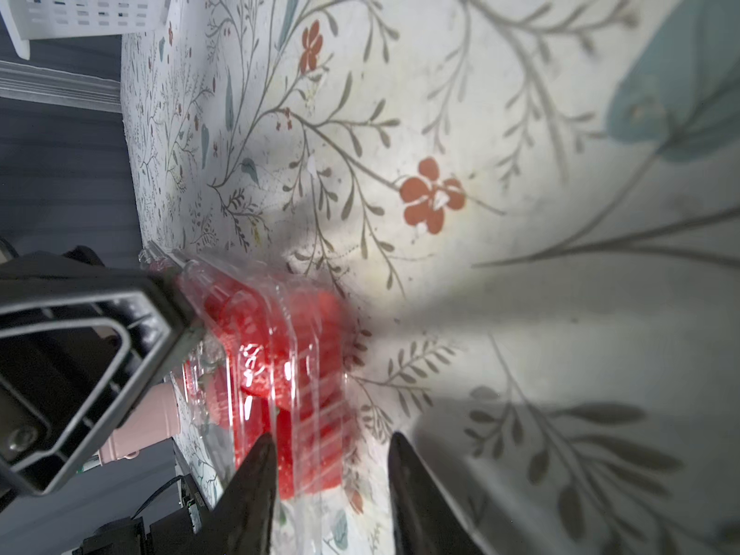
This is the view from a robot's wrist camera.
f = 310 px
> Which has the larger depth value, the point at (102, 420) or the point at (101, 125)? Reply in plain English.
Looking at the point at (102, 420) and the point at (101, 125), the one further back is the point at (101, 125).
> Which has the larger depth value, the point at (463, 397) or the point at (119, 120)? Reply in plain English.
Looking at the point at (463, 397) and the point at (119, 120), the one further back is the point at (119, 120).
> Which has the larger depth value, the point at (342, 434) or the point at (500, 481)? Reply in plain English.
Looking at the point at (342, 434) and the point at (500, 481), the one further back is the point at (342, 434).
